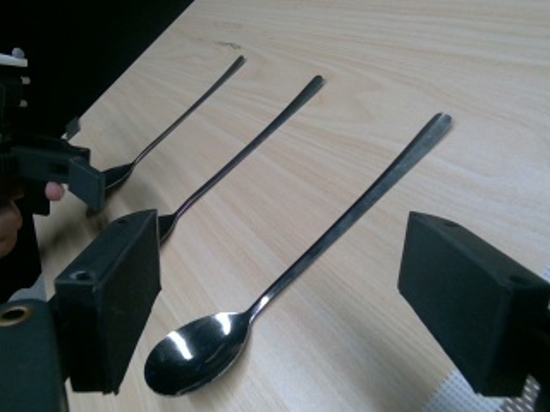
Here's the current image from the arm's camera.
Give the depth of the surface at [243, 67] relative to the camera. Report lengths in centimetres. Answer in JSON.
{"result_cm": 31.7}
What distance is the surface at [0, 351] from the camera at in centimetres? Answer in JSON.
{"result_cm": 5.1}
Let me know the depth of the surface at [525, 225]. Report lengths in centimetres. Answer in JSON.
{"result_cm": 14.2}
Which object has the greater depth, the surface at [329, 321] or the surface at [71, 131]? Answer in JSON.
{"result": "surface at [71, 131]"}
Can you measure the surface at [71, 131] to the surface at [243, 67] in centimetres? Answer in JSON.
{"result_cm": 26.7}
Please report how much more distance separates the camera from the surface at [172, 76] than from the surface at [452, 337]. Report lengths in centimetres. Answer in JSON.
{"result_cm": 30.5}
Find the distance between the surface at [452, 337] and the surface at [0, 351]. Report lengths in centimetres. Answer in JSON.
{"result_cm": 8.3}
